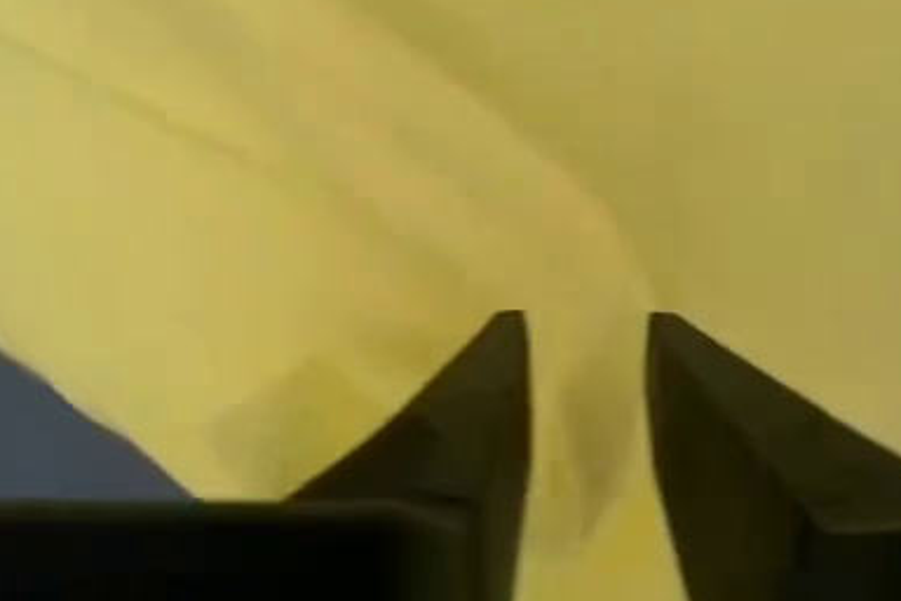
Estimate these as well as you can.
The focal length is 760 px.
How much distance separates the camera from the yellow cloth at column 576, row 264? around 15.8 cm
